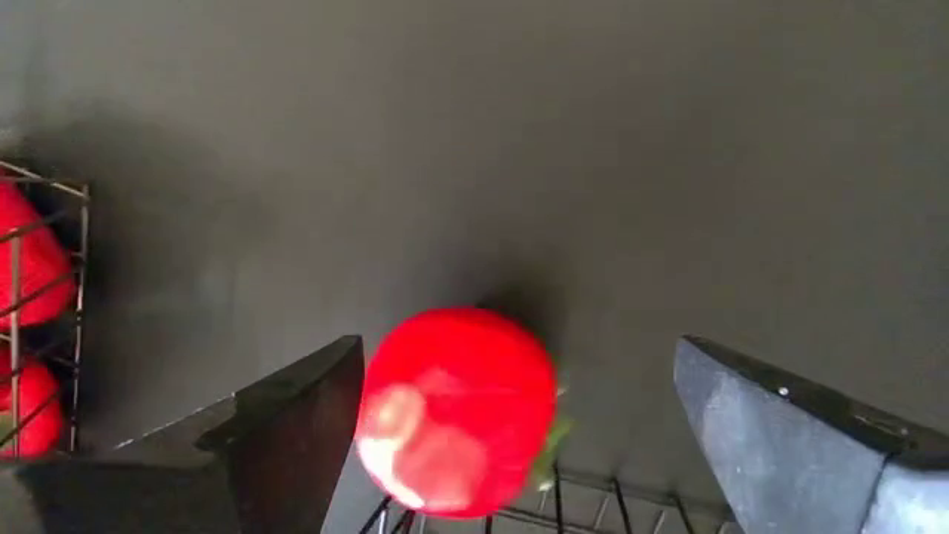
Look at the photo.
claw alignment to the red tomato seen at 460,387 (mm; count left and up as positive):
(15, -19)
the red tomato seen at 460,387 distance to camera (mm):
131
